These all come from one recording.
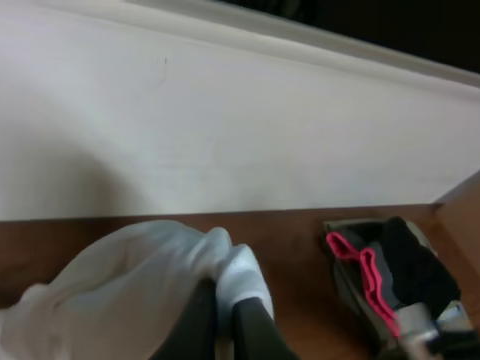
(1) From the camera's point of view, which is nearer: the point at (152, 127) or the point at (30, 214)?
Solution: The point at (152, 127).
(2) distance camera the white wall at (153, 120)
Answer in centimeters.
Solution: 42.2 cm.
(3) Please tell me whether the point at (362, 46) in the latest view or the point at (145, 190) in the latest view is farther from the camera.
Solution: The point at (145, 190) in the latest view.
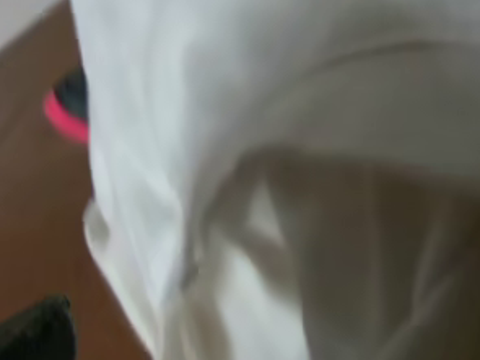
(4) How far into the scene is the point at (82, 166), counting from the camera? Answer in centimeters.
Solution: 39.2 cm.
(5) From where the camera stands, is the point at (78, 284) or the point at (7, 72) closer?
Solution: The point at (78, 284).
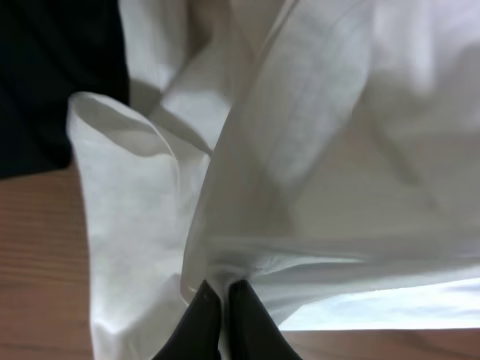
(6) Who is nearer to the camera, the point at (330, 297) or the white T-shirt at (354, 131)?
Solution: The white T-shirt at (354, 131).
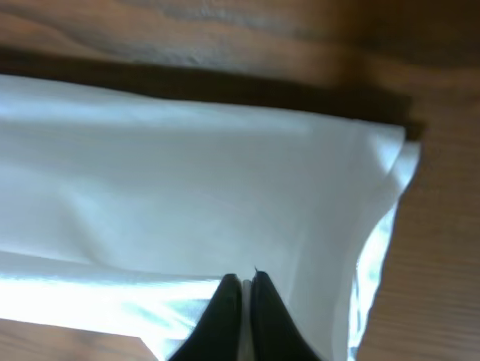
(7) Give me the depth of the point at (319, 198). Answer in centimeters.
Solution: 15.3 cm.
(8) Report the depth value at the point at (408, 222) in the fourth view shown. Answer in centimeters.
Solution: 15.5 cm.
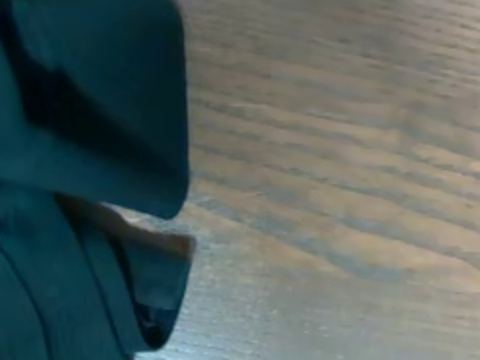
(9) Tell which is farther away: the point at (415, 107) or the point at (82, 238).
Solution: The point at (415, 107).
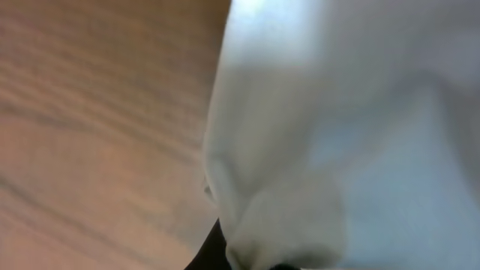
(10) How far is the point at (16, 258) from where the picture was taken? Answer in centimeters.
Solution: 17.6 cm.
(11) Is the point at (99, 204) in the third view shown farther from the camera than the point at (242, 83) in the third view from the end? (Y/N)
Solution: Y.
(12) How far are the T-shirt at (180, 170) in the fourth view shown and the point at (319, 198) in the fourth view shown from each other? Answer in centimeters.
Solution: 6.8 cm.
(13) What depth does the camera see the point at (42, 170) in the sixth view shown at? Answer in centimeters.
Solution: 13.2 cm.
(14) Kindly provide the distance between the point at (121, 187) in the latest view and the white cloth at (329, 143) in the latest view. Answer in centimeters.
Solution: 10.0 cm.
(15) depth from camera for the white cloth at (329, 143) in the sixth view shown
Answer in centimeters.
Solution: 9.2 cm.
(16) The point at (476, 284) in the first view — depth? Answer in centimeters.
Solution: 86.4 cm.
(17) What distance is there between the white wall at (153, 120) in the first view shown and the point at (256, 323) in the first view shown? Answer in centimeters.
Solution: 39.0 cm.
